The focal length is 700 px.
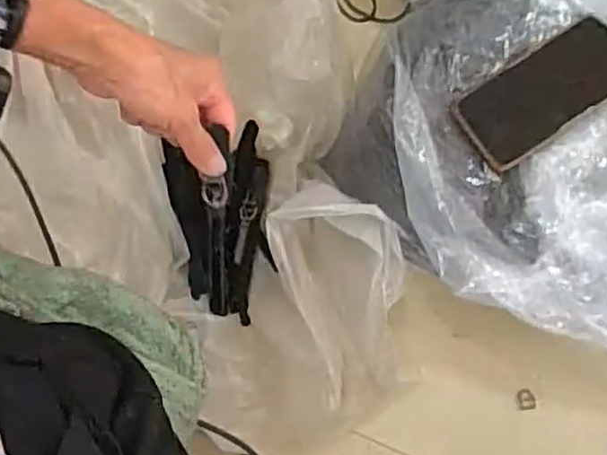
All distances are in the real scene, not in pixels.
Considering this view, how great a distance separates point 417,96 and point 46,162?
0.34m

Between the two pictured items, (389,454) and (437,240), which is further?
(389,454)

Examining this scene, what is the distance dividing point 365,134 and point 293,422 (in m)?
0.30

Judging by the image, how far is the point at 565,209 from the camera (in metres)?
0.60

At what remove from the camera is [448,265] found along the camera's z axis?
0.62m

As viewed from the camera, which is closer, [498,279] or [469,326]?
[498,279]

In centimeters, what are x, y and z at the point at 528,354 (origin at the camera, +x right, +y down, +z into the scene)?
(24.3, 13.8, 75.2)

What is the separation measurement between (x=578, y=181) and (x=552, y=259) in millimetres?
73

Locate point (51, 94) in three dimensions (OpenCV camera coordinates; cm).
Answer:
(-23.8, -12.5, 66.7)

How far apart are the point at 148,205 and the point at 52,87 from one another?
0.14m

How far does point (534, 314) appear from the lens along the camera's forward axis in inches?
23.99

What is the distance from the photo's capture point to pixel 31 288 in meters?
0.48

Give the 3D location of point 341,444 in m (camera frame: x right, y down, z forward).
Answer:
(0.040, 0.228, 0.727)

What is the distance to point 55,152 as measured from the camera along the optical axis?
2.134 feet

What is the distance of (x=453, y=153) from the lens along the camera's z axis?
0.62 m

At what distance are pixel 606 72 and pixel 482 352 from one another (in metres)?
0.31

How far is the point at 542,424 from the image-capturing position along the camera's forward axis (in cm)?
73.9

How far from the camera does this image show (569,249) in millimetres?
594

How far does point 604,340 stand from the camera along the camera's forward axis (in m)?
0.61

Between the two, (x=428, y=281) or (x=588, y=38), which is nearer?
(x=588, y=38)
